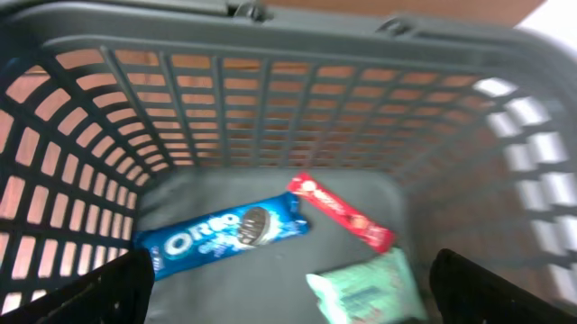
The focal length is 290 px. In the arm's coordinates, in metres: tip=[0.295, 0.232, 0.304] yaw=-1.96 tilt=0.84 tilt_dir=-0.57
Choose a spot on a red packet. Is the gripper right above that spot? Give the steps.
Red packet: pixel (375, 235)
Going straight down, the gripper lands at: (244, 271)
Gap right in the picture ~ 0.172 m
Gap up in the picture ~ 0.047 m
Picture right, in the arm's axes = (cos(yaw), sin(yaw)) = (cos(-1.96), sin(-1.96)) = (-0.379, -0.925)
Picture up, in the arm's axes = (-sin(yaw), cos(yaw)) = (0.925, -0.379)
Move = gap right * picture right + gap up * picture up = 0.172 * (-0.379, -0.925) + 0.047 * (0.925, -0.379) = (-0.022, -0.177) m
New position = tip + move = (0.295, 0.232) + (-0.022, -0.177) = (0.273, 0.055) m
Length of the move = sqrt((-0.022)**2 + (-0.177)**2) = 0.178 m
Lined up (within 0.02 m)? 0.178 >= 0.02, so no
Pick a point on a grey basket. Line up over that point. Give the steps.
Grey basket: pixel (153, 88)
Going straight down, the gripper lands at: (244, 271)
Gap right in the picture ~ -0.088 m
Gap up in the picture ~ 0.137 m
Picture right, in the arm's axes = (cos(yaw), sin(yaw)) = (cos(-1.96), sin(-1.96)) = (-0.379, -0.925)
Picture up, in the arm's axes = (-sin(yaw), cos(yaw)) = (0.925, -0.379)
Move = gap right * picture right + gap up * picture up = -0.088 * (-0.379, -0.925) + 0.137 * (0.925, -0.379) = (0.160, 0.029) m
New position = tip + move = (0.295, 0.232) + (0.160, 0.029) = (0.455, 0.261) m
Length of the move = sqrt(0.160**2 + 0.029**2) = 0.163 m
Lined up before moving (within 0.02 m)? 0.163 >= 0.02, so no
